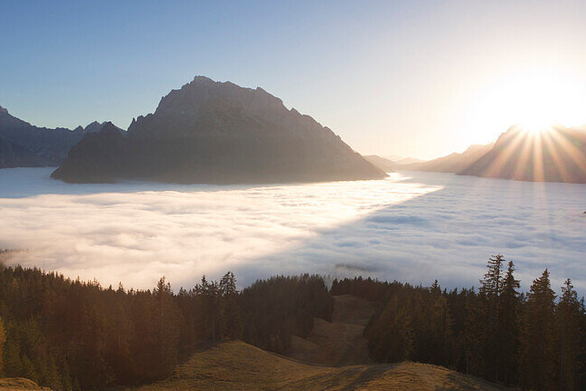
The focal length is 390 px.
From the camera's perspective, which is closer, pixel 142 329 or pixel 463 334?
pixel 142 329

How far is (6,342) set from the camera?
209 ft

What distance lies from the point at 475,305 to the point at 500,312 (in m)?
4.14

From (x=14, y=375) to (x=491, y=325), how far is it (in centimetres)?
8648

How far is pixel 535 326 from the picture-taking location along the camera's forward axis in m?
60.3

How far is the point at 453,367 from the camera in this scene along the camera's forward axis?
79.5 metres

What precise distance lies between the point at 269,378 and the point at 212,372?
10788mm

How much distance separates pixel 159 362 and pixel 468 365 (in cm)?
5733

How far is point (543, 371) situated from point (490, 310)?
1419 centimetres

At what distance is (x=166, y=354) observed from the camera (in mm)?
64238

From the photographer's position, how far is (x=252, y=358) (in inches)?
2785

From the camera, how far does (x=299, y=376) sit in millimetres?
60461

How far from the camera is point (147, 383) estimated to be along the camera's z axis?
60052mm

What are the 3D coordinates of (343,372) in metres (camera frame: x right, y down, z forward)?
(7.57, 28.49, 58.87)

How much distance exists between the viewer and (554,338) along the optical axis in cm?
5950

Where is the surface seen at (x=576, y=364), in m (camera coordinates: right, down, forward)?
(46.04, 28.80, 66.39)

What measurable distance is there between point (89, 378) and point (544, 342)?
76.9 m

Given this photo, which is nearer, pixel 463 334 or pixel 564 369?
pixel 564 369

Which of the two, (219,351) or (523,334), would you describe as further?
(219,351)

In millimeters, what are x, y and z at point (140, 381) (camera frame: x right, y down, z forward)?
(-27104, 33152, 61358)

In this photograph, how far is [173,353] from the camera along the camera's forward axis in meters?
65.5
